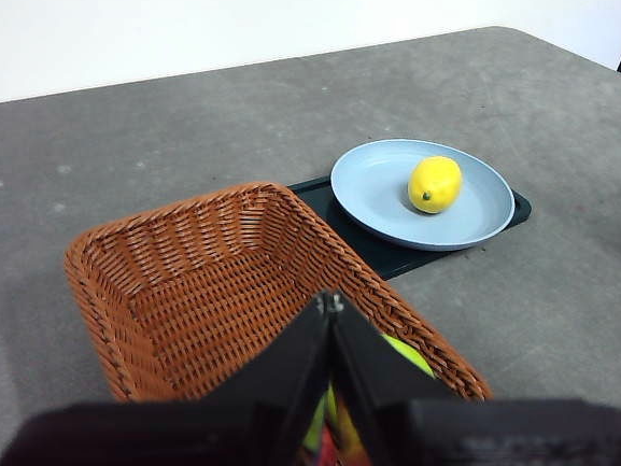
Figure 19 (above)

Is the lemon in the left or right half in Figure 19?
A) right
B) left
A
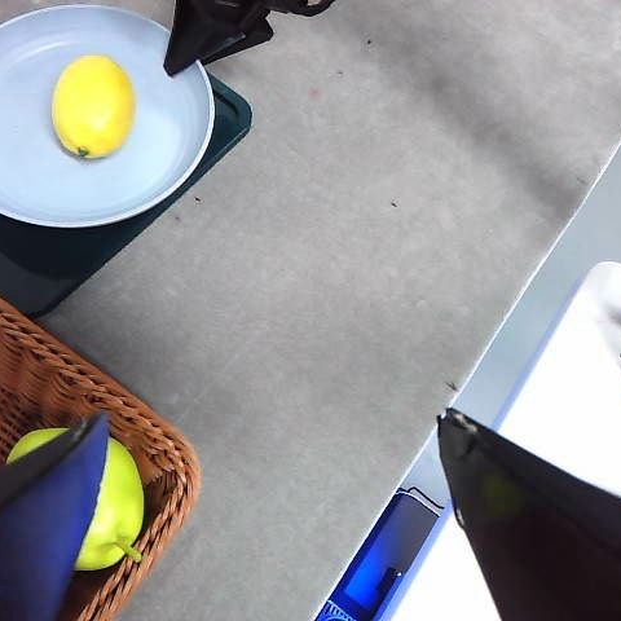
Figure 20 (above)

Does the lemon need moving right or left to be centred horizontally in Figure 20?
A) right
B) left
A
